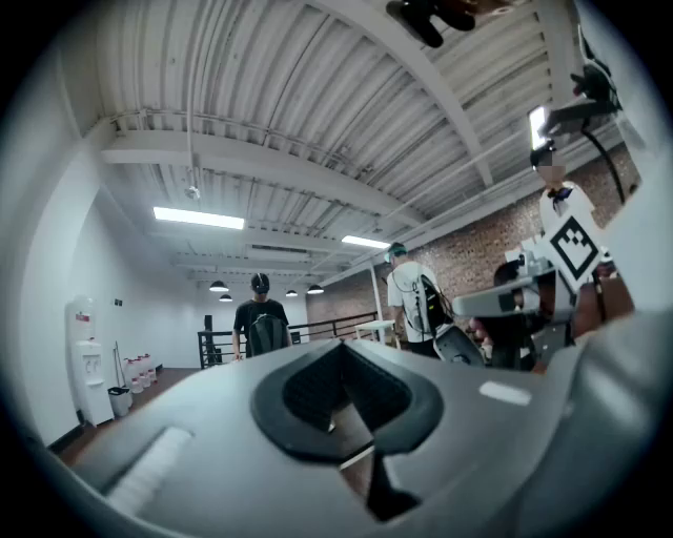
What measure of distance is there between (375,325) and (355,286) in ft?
6.264

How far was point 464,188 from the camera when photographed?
2.356 metres

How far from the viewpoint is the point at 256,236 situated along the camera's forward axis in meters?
2.885

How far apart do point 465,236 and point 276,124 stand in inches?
143.26

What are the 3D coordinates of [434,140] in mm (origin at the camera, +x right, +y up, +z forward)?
(1220, 1574, 1495)

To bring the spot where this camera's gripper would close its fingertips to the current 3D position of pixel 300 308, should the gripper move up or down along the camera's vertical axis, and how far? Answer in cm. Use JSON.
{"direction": "down", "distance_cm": 148.3}

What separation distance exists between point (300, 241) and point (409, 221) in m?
2.286

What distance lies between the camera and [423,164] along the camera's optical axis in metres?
1.894

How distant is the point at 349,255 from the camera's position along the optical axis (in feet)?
15.383

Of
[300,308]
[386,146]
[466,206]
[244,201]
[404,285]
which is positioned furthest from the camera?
[300,308]

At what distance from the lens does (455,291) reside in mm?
2815

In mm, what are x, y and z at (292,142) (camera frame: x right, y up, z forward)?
(-479, 1319, 1415)

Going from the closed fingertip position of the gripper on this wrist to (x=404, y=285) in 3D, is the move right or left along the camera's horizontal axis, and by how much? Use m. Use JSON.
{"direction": "right", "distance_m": 0.534}

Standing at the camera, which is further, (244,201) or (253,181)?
(244,201)

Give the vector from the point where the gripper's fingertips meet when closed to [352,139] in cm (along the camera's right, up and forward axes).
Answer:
(16.3, 147.7, 139.6)

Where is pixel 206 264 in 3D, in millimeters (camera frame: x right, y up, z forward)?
(-3510, 25, 3547)

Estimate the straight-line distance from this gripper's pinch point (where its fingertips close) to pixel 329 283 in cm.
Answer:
559.9

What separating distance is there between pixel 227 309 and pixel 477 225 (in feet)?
23.268

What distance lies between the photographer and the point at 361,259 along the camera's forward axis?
462.0cm

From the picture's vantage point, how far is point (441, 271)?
10.174 feet

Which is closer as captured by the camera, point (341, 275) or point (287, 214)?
point (287, 214)

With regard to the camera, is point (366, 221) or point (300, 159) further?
point (366, 221)

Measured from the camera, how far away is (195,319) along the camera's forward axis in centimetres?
387.0

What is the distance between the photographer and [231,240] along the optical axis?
261.6cm

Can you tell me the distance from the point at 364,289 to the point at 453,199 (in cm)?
330.6

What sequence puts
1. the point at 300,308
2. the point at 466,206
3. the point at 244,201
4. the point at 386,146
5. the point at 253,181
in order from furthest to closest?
the point at 300,308
the point at 466,206
the point at 244,201
the point at 253,181
the point at 386,146

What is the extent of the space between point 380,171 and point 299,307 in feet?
15.904
